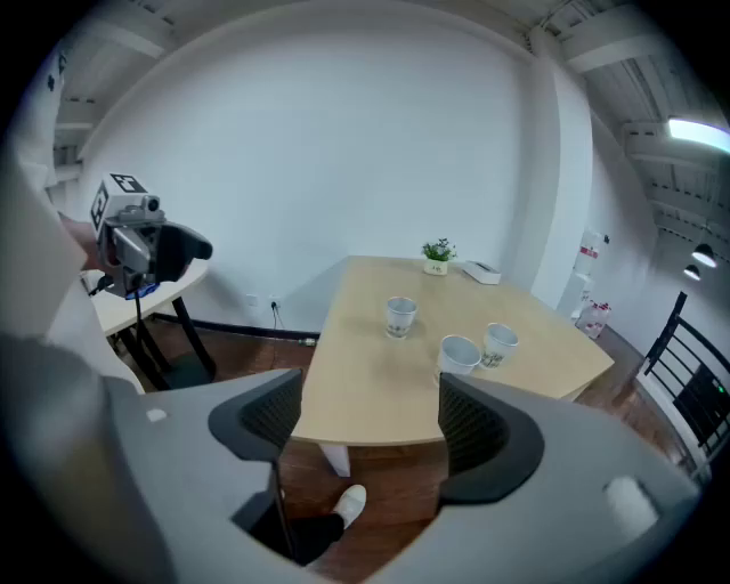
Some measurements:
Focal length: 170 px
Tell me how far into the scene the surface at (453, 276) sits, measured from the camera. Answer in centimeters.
I'd estimate 85.8 cm.

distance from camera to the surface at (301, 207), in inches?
About 38.7 in.

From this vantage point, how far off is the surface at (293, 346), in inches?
Roughly 54.8 in from the viewpoint.

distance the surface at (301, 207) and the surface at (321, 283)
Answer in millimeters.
Straight line: 530 mm.

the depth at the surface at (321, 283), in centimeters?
Somewhere near 120.3 cm.

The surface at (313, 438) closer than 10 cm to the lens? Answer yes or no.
No.

